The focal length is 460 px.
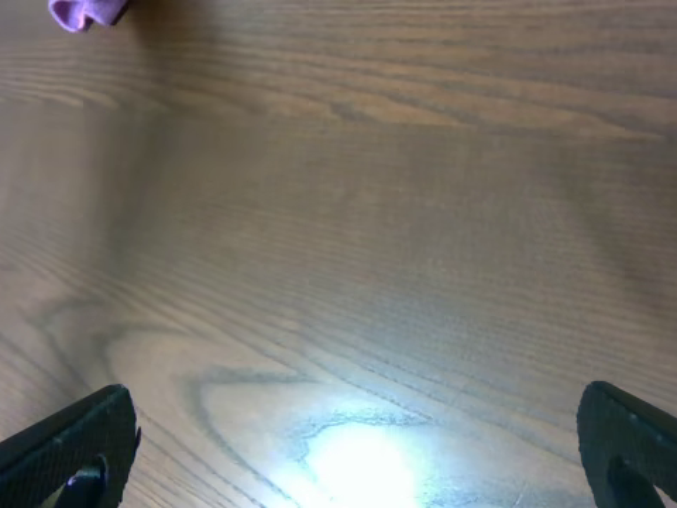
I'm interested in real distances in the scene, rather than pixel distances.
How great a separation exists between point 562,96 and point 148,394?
1.172 feet

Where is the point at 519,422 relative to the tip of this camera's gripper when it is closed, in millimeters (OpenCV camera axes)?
(94, 55, 145)

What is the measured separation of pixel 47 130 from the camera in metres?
0.499

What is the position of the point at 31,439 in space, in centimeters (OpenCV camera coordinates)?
(-4.7, 2.8, 7.0)

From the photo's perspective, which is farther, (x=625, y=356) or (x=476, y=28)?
(x=476, y=28)

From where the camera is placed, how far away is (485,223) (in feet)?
0.880

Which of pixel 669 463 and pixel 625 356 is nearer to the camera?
pixel 669 463

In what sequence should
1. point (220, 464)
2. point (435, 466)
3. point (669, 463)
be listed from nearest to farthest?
point (669, 463) → point (435, 466) → point (220, 464)

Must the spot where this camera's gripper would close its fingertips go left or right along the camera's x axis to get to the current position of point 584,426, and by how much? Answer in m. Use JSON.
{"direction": "right", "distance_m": 0.049}

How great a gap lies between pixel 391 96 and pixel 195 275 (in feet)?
0.658

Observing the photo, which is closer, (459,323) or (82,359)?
(459,323)

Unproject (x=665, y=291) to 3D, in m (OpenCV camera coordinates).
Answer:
(0.162, 0.019, 0.222)

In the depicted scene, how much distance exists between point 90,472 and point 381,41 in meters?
0.319

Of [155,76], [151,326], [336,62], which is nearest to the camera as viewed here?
[336,62]

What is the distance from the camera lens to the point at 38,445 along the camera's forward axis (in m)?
0.069

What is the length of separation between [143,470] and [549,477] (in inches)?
11.24

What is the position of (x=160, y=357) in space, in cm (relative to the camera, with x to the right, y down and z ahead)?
(-14.0, 8.1, 36.2)

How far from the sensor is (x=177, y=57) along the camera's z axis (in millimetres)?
426

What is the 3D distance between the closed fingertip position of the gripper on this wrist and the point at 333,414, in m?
0.204

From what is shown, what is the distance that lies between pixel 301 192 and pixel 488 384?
0.590ft

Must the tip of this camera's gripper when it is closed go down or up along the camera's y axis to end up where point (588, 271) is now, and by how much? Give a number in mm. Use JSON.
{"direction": "up", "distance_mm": 25}

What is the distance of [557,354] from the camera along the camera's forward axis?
23.8 centimetres

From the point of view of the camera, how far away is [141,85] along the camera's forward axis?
44.1cm

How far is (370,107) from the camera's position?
1.050 feet

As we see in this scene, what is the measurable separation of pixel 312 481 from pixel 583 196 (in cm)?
23.3

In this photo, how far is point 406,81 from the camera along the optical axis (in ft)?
1.020

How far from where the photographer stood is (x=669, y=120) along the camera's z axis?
23.5 cm
